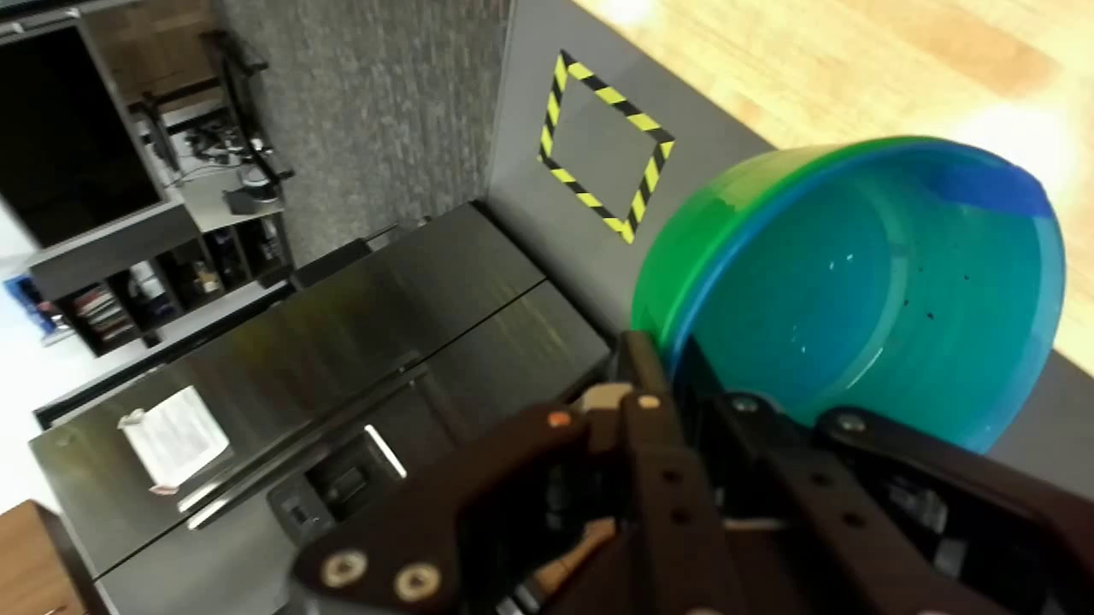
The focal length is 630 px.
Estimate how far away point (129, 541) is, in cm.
170.0
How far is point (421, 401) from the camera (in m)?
2.130
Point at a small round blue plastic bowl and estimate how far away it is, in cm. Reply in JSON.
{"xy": [850, 290], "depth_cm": 21.7}
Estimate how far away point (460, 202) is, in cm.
287.7
